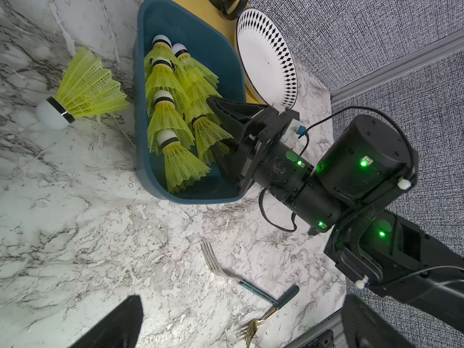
Operator: To be placed on the storage box at (x=186, y=34), does the shuttlecocks at (x=169, y=105) have to go down or up in the frame?
Robot: up
Operator: Is the shuttlecocks at (x=169, y=105) placed to the left of the hand?
Robot: yes
Operator: So in this frame, is the storage box at (x=186, y=34) off to the right or the left of the gripper?
Robot: left
